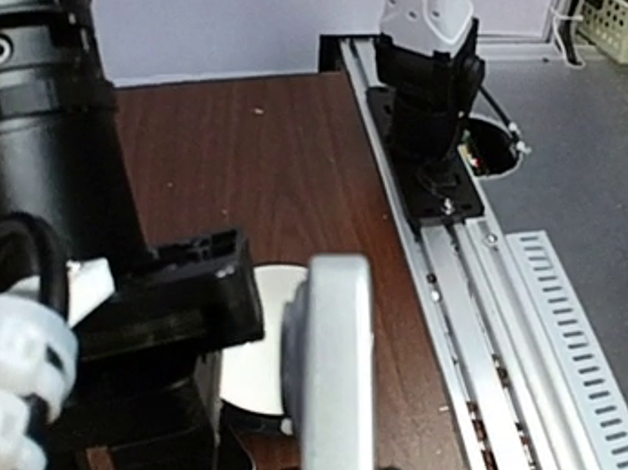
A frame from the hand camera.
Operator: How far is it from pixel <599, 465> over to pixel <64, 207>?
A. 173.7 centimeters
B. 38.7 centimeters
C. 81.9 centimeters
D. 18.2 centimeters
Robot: B.
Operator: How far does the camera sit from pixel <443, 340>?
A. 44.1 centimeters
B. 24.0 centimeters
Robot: A.
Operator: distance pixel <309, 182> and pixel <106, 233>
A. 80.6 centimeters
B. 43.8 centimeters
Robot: B.
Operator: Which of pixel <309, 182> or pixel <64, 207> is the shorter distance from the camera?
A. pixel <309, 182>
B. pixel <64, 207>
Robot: B.
